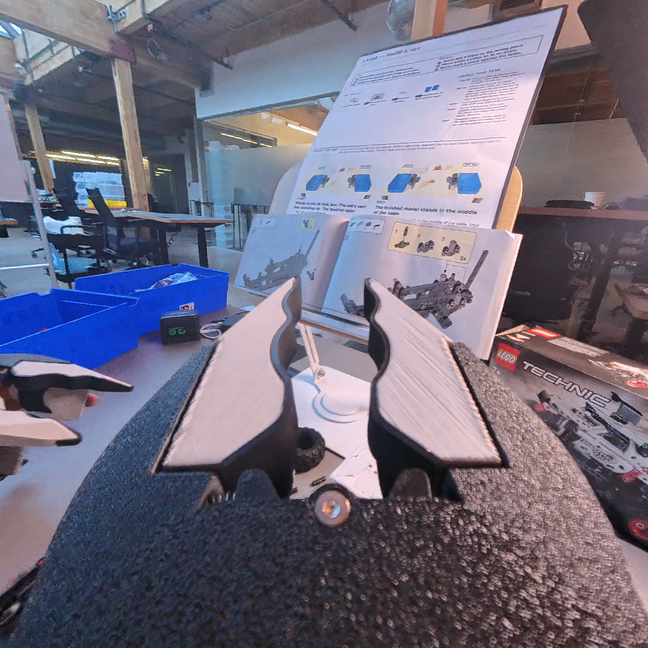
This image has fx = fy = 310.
measured depth of the surface at [592, 172] (mm): 2737
farther one between the surface at [452, 68] and the surface at [500, 482]: surface at [452, 68]
proximity winner the surface at [118, 79] vs the surface at [312, 201]: surface at [312, 201]
